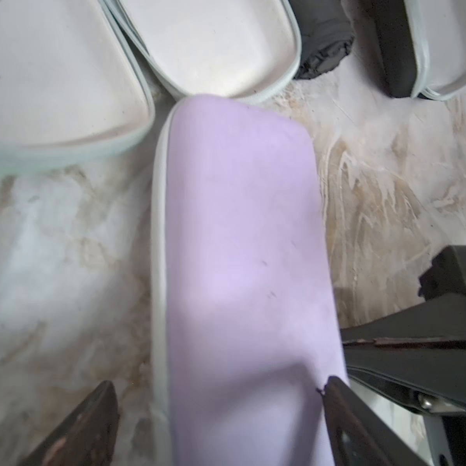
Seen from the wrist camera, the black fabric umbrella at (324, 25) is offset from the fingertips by 2.5 inches right.
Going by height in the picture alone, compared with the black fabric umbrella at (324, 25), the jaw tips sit lower.
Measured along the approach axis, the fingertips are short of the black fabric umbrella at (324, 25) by 5.5 inches.
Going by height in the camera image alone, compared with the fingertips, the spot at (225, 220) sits higher.
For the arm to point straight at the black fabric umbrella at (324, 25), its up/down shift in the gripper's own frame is 5.0 inches up.
